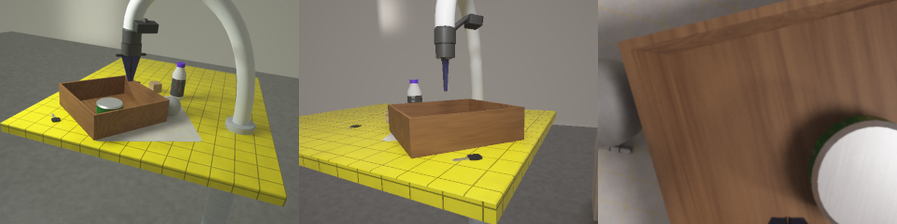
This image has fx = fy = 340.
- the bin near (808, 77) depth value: 25.5cm
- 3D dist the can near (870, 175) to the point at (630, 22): 21.1cm
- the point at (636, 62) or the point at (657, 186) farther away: the point at (657, 186)
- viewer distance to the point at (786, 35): 25.3cm
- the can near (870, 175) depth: 22.5cm
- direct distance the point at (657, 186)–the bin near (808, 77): 15.1cm
